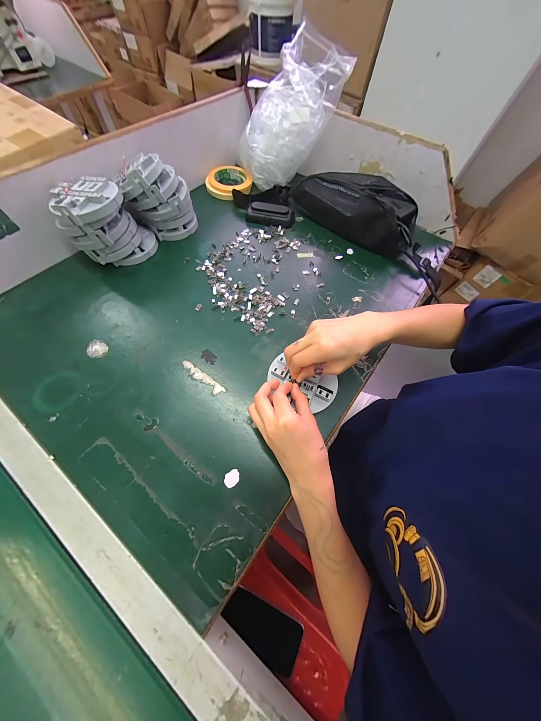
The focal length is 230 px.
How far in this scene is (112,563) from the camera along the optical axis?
0.247 m

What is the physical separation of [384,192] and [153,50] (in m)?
2.145

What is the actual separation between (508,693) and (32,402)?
50.8 centimetres

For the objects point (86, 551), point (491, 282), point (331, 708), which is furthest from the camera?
point (491, 282)

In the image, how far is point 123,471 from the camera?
28.6cm

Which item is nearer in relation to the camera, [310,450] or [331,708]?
[310,450]

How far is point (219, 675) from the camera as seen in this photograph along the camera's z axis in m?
0.215

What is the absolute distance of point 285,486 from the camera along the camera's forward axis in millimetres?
287

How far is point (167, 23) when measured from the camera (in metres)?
1.393

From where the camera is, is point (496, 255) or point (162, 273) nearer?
point (162, 273)

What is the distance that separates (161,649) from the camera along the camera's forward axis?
0.720 feet

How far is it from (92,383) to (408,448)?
41.9cm

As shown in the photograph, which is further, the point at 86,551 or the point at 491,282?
the point at 491,282

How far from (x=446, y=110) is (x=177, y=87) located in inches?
64.98

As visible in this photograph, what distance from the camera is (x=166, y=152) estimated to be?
0.503 metres

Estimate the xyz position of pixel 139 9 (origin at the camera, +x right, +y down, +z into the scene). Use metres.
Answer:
(-0.768, -2.065, 1.345)

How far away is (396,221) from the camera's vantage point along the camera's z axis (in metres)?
0.429

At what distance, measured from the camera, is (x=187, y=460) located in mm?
295

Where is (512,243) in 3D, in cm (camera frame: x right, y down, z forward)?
(105.1, -50.8, 99.5)

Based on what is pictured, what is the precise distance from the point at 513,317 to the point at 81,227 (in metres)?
0.606

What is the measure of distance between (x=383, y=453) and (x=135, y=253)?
1.722 ft

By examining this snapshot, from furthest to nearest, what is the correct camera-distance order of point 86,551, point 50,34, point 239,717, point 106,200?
point 50,34 → point 106,200 → point 86,551 → point 239,717

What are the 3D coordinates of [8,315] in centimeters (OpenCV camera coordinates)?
(-43.1, -7.4, 37.7)
